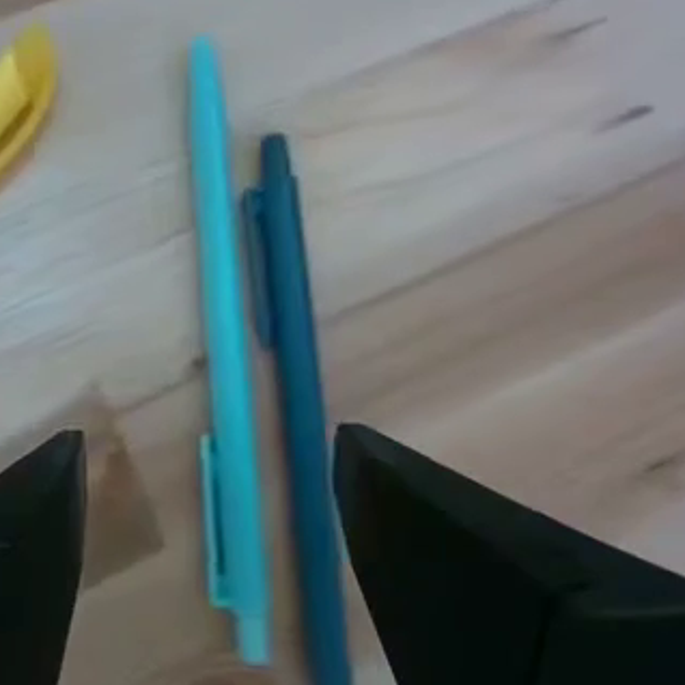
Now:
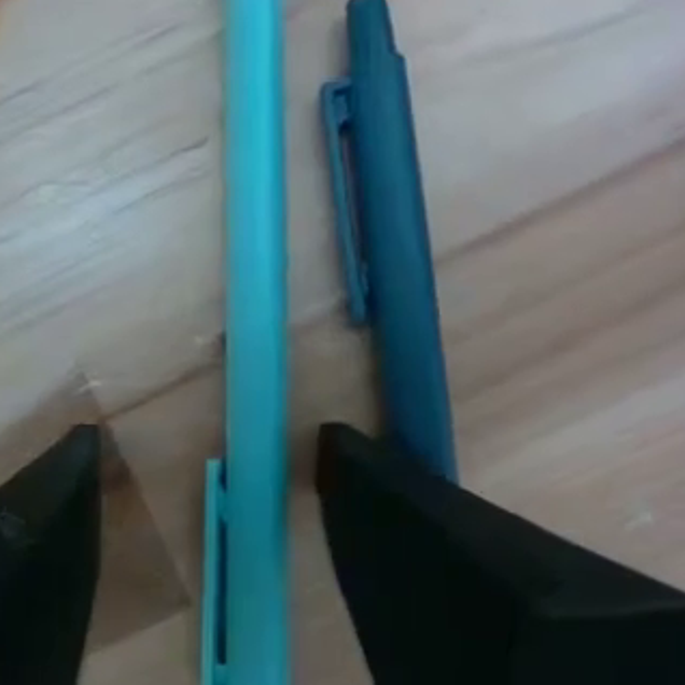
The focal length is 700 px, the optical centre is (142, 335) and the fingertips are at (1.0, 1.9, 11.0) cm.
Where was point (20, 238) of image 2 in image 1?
[57, 291]
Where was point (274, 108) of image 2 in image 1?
[228, 209]
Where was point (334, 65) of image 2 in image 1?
[254, 179]
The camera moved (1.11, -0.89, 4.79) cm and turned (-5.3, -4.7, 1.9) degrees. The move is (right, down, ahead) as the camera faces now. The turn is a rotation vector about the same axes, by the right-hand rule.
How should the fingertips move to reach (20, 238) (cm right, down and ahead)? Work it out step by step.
Same point in image 1: (57, 291)
Lens distortion: small
Without the rotation = (57, 291) rotated by (5.3, 4.7, -1.9) degrees = (112, 228)
Disparity in x = 112 - 20 = 92 px
Pixels from centre = 112 - 142 = -30 px
Depth = (focal length * move right - pixels from centre * move ahead) / disparity = (700 * 1.11 - (-30) * 4.79) / 92 = (777 - (-143.7)) / 92 = 920.7 / 92 = 10.0 cm
Right of the camera = (x - centre x) * depth / focal length = (20 - 142) * 10.0 / 700 = -1.7 cm
Down from the camera = (y - centre y) * depth / focal length = (238 - 335) * 10.0 / 700 = -1.4 cm
Offset = (right, down, depth) - fingertips = (-1.7, -1.4, 10.0) - (1.0, 1.9, 11.0) = (-2.7, -3.3, -1.0) cm
Between the fingers? no
